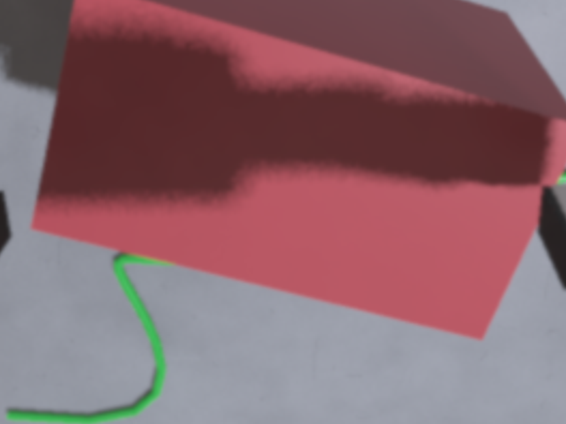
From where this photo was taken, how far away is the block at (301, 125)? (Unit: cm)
15.3 centimeters or so.
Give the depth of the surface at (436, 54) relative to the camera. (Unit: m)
Estimated at 0.162 meters.
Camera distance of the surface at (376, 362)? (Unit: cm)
27.5 centimeters.
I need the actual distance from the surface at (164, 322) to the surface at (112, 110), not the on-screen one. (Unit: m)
roughly 0.129 meters
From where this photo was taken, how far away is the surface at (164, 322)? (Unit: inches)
Roughly 10.6 inches.
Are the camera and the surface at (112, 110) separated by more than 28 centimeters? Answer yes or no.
No.
